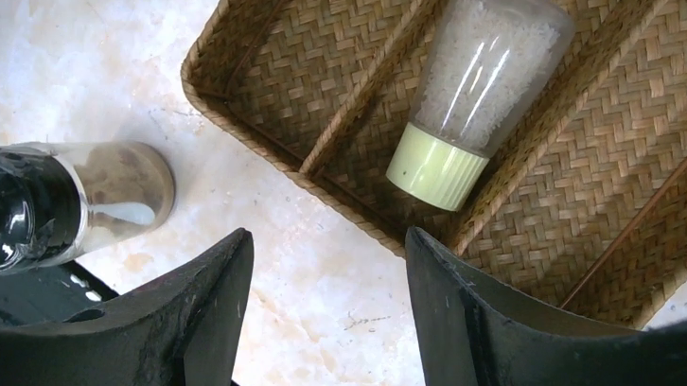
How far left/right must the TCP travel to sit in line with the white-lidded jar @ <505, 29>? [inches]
right: 3 inches
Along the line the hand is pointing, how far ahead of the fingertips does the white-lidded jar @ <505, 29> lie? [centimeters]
10 centimeters
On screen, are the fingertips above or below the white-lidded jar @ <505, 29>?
below
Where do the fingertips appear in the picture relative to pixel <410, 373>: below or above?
above
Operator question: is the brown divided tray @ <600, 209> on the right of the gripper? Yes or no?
yes
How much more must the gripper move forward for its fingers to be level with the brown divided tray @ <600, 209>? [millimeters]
60 millimeters
